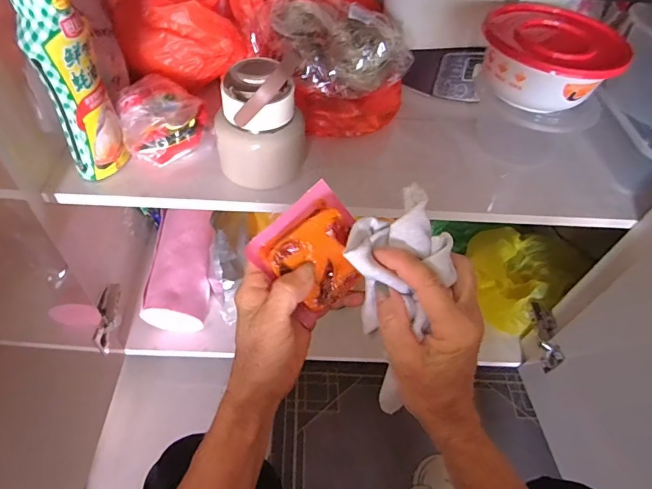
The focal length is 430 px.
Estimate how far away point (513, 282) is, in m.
0.796
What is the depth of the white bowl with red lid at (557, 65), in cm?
53.5
